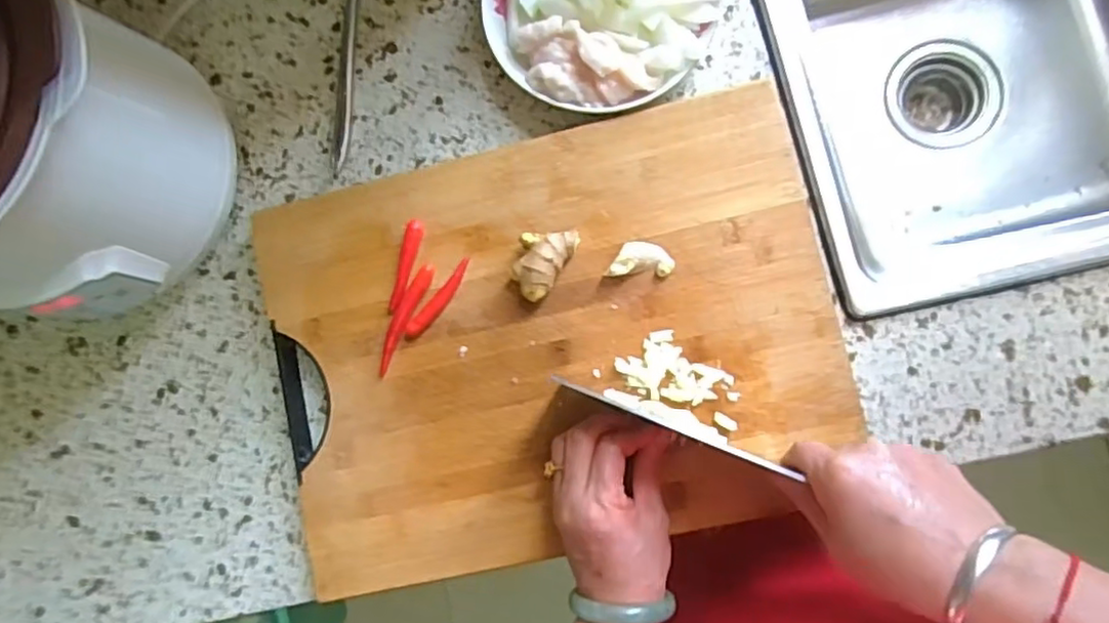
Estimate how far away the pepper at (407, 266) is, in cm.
49.0
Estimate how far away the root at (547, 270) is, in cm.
47.3
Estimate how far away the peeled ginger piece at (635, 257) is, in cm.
46.9
